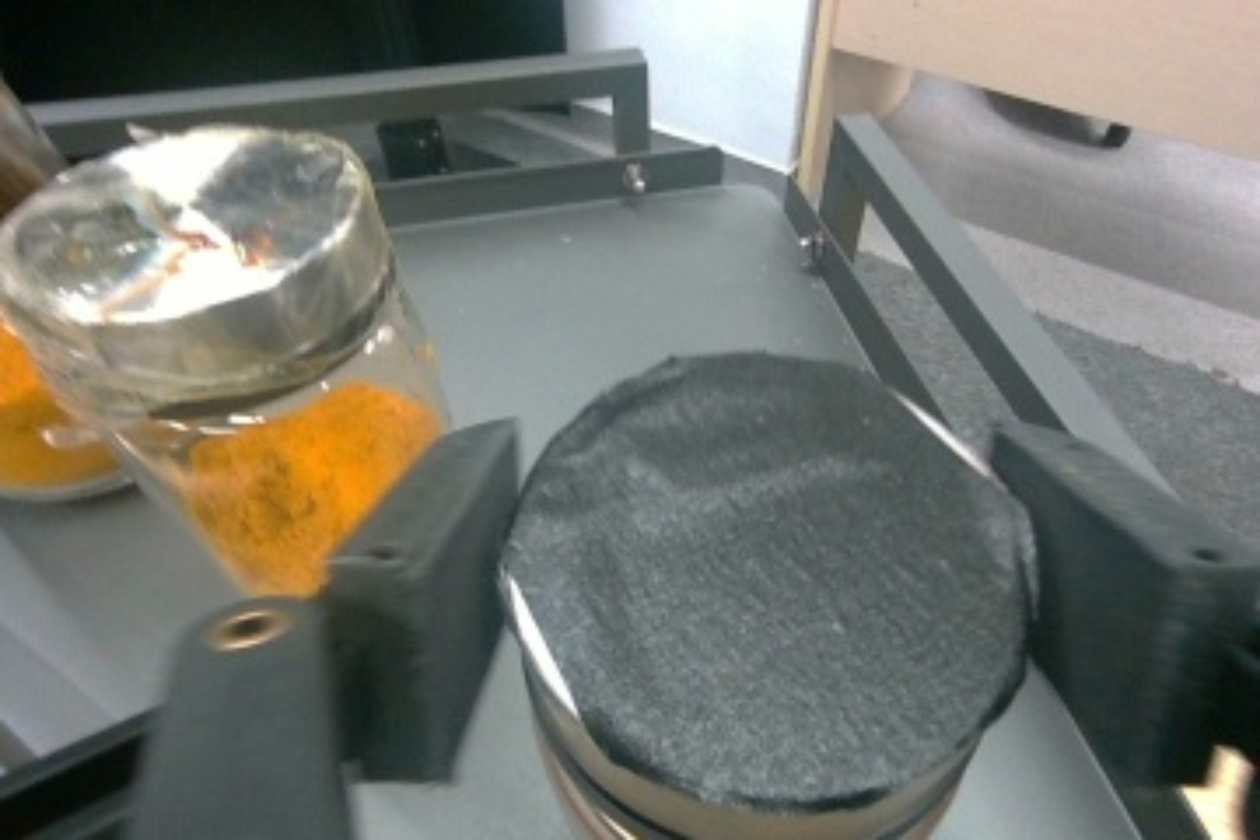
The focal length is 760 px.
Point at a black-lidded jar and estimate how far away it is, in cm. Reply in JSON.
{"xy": [768, 677], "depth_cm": 7.1}
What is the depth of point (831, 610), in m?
0.075
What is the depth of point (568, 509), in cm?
8.2
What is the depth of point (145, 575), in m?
0.220
